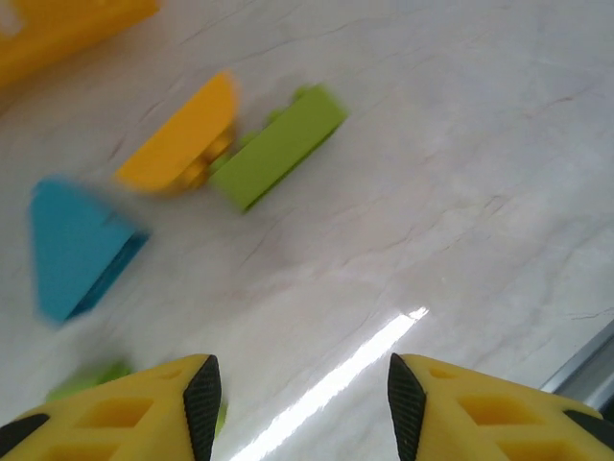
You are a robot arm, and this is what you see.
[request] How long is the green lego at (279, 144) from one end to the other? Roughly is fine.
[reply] Probably 0.06 meters.
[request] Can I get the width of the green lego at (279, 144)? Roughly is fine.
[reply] It's about 0.02 meters across.
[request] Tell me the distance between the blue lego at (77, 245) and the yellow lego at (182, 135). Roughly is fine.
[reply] Around 0.06 meters, point to point.
